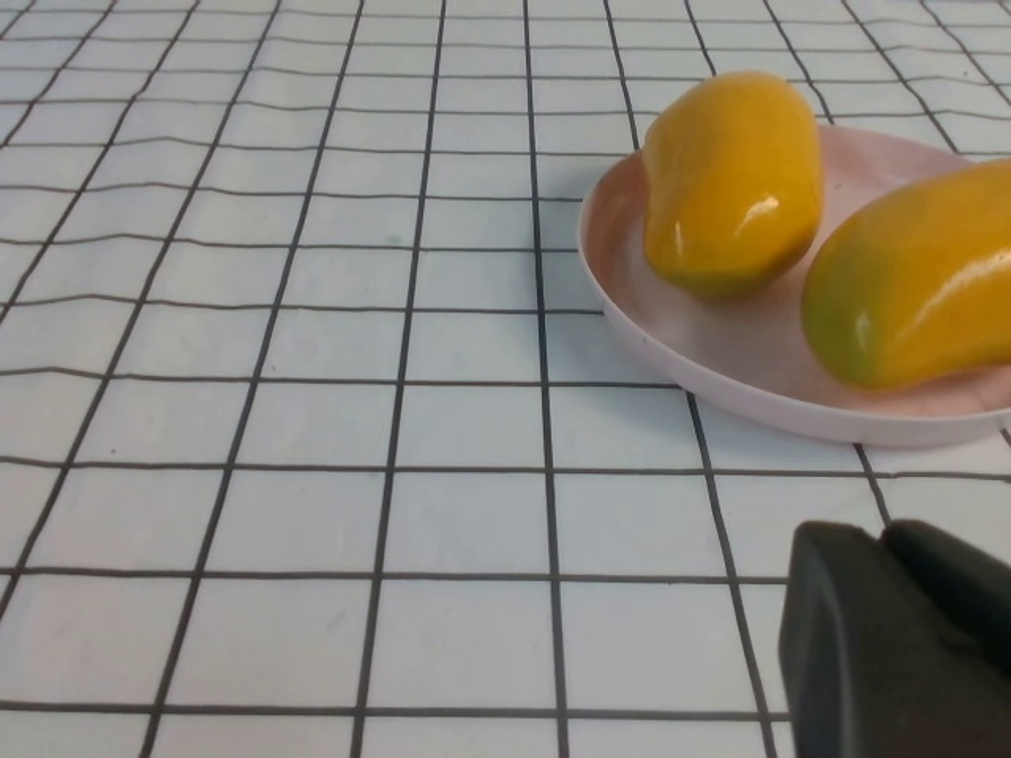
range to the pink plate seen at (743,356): 317 millimetres
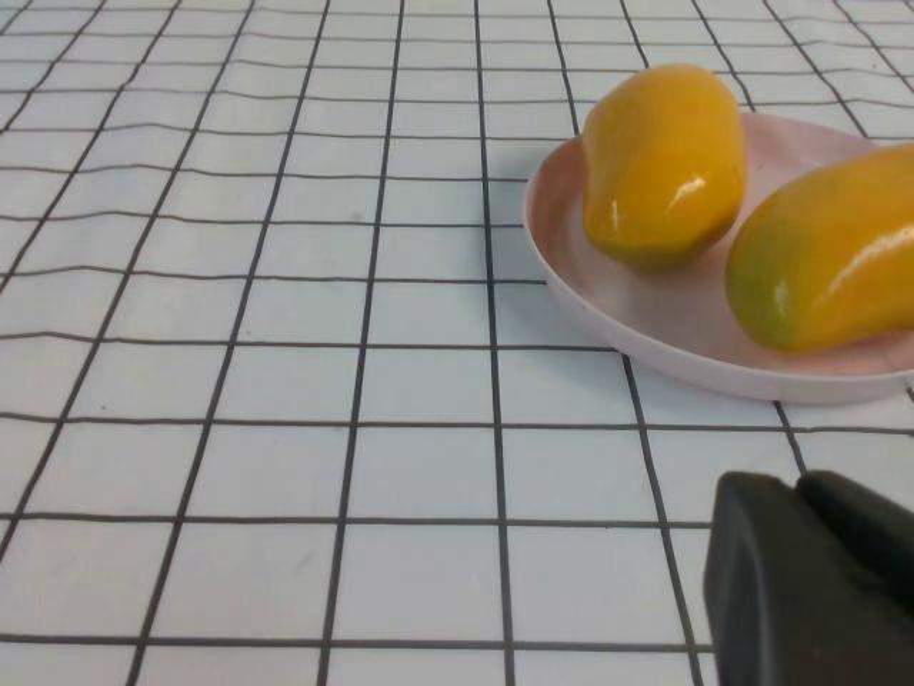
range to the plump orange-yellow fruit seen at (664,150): 306 millimetres
